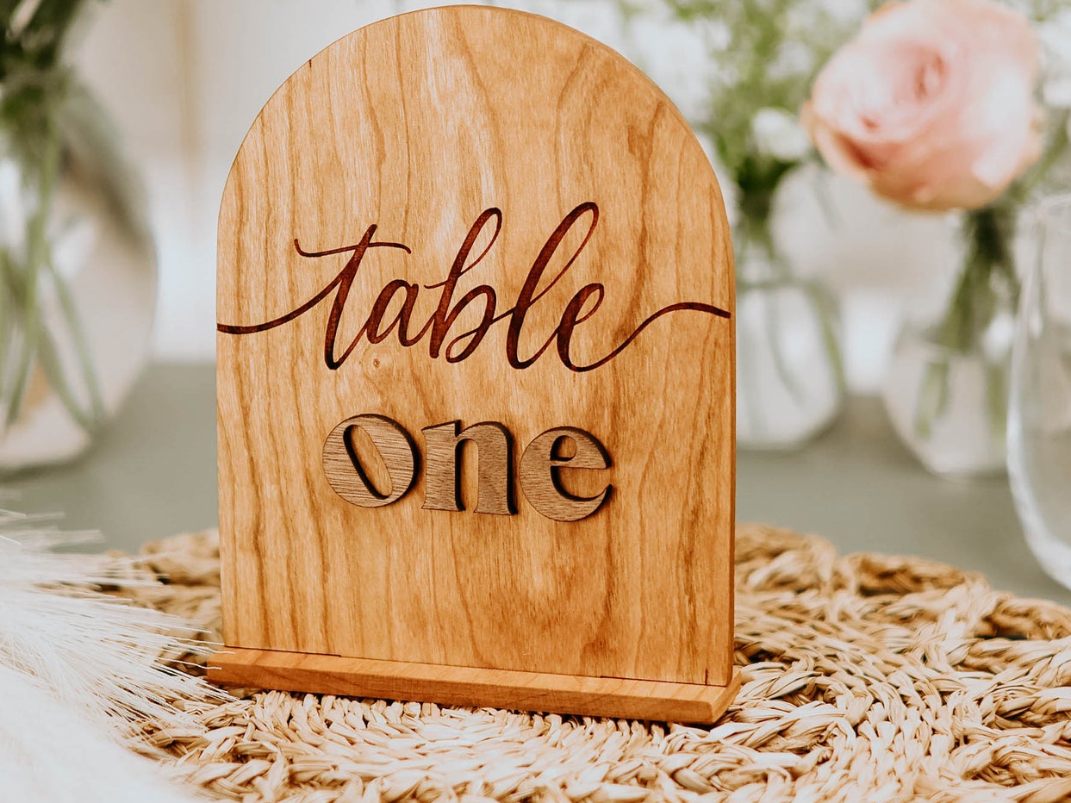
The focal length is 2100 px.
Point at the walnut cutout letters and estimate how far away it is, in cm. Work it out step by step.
Pixel: (449, 466)
Edges: (322, 457), (611, 486)
Size in the image = sqrt((611 - 322)^2 + (486 - 457)^2) = 290 px
Real size: about 7.1 cm
Depth = focal length * real size / size in the image = 2100 * 7.1 / 290 = 51.4 cm
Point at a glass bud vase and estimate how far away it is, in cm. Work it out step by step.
Pixel: (961, 362)
Edges: (938, 474), (991, 212)
Size in the image = sqrt((991 - 938)^2 + (474 - 212)^2) = 267 px
Real size: about 8.9 cm
Depth = focal length * real size / size in the image = 2100 * 8.9 / 267 = 70.0 cm
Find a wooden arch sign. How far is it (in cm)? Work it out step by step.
Pixel: (474, 380)
Edges: (449, 7), (499, 704)
Size in the image = sqrt((499 - 449)^2 + (704 - 7)^2) = 699 px
Real size: about 17.1 cm
Depth = focal length * real size / size in the image = 2100 * 17.1 / 699 = 51.4 cm
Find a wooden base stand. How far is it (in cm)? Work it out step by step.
Pixel: (469, 684)
Edges: (211, 665), (726, 703)
Size in the image = sqrt((726 - 211)^2 + (703 - 665)^2) = 516 px
Real size: about 12.7 cm
Depth = focal length * real size / size in the image = 2100 * 12.7 / 516 = 51.7 cm
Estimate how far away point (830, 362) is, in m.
0.734
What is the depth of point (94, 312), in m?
0.690
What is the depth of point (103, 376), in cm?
70.3
